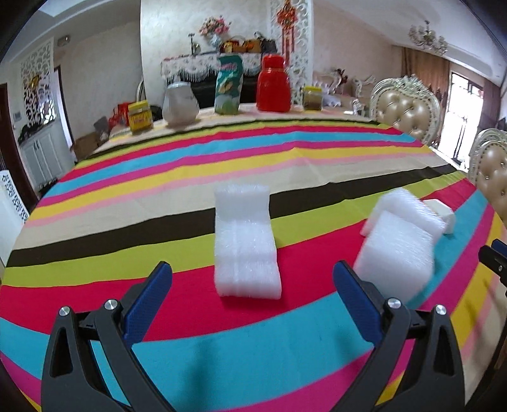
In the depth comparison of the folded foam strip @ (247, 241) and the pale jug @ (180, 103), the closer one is the folded foam strip.
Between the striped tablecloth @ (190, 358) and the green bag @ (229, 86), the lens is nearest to the striped tablecloth.
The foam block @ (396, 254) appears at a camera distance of 12cm.
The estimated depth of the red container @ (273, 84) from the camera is 62cm.
